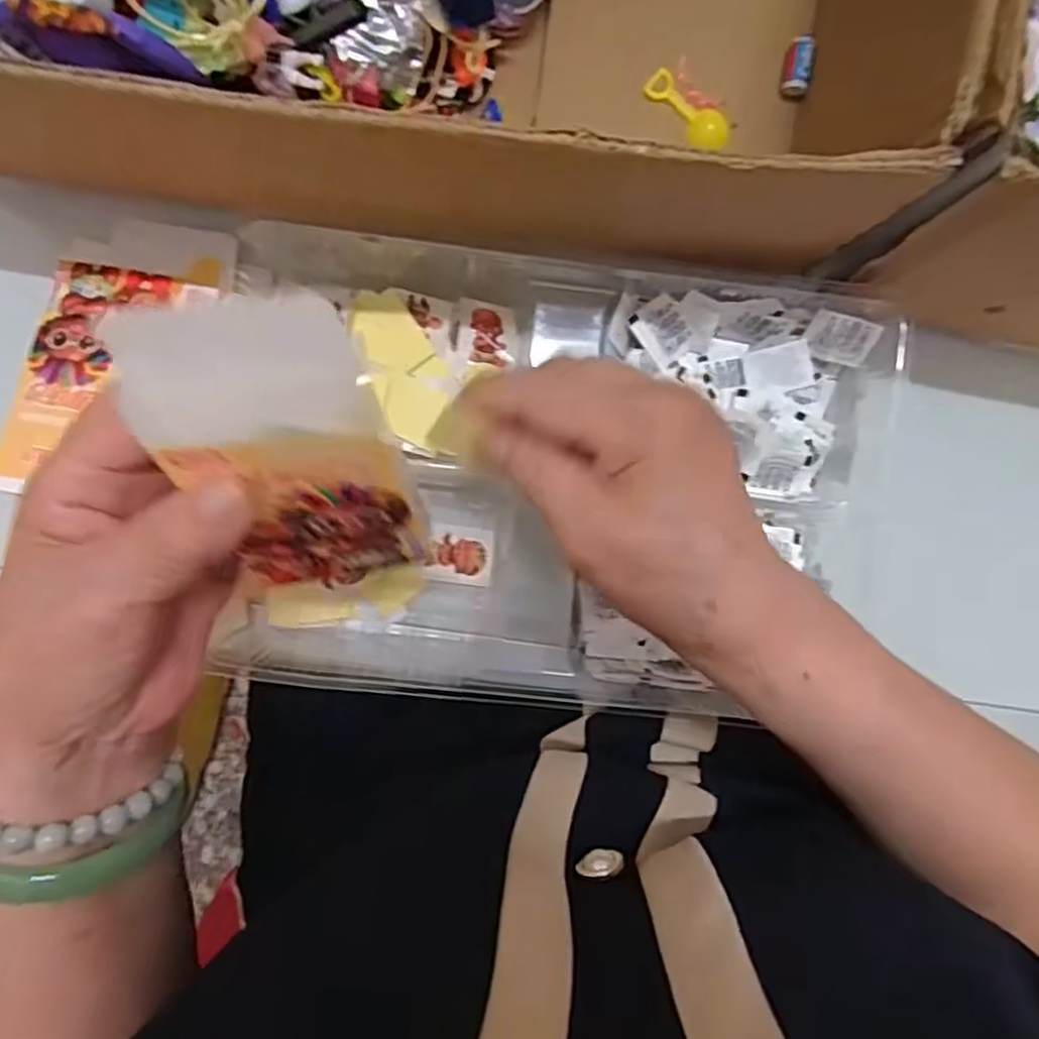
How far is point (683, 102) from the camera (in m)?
0.345
